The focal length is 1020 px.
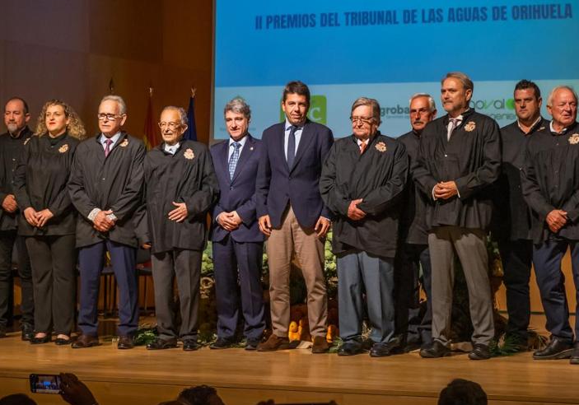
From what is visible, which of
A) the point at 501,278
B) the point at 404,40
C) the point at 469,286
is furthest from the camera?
the point at 404,40

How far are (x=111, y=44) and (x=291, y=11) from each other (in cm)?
234

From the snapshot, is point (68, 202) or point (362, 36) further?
point (362, 36)

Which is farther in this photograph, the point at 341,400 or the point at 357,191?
the point at 357,191

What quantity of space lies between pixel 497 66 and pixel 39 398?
485cm

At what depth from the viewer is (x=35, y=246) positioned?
6.24 m

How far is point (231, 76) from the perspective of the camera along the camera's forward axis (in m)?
8.73

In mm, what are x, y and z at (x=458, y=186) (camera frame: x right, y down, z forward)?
(908, -87, 5536)

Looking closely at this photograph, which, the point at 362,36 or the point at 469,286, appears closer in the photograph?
the point at 469,286

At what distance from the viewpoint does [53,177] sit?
621 centimetres

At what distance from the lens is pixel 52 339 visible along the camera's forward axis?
6.36 metres

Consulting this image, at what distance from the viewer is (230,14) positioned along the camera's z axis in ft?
28.7

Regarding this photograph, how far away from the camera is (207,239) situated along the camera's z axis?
6195 mm

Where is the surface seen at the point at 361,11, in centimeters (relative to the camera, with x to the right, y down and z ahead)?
(60, -160, 853)

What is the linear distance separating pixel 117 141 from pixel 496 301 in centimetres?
302

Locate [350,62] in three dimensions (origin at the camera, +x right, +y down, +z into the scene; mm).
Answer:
(508, -1168, 8554)

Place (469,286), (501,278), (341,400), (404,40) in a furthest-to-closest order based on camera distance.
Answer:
(404,40) → (501,278) → (469,286) → (341,400)

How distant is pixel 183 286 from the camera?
19.9 ft

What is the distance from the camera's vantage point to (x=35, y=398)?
16.1ft

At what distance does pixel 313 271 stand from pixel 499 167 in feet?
3.99

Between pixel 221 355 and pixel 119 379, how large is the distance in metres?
1.00

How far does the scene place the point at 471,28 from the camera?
832 centimetres

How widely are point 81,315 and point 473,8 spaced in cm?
414
